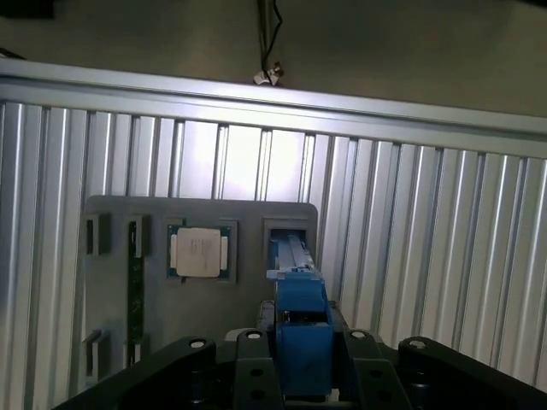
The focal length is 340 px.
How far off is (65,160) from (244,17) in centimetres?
97.7

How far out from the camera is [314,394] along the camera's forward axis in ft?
0.384

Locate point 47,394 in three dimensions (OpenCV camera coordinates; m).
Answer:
(-0.209, 0.172, 0.308)

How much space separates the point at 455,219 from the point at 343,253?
0.109 metres

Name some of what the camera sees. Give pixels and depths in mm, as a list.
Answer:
- disk (295,289): 131 mm

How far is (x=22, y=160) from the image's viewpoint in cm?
29.4

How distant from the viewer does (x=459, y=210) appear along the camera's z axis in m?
0.308

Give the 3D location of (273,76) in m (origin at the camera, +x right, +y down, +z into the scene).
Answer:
(0.000, -0.297, 0.753)

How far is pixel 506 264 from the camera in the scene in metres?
0.311

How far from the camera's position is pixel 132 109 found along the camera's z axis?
0.292 metres

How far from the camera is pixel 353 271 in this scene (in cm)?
30.8

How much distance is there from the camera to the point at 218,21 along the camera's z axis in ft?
3.537

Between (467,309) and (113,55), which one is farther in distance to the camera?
(113,55)

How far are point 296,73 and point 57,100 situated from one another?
89.5 centimetres

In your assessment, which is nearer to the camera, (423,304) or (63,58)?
(423,304)

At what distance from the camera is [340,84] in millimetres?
1078

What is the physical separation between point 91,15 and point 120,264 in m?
1.113
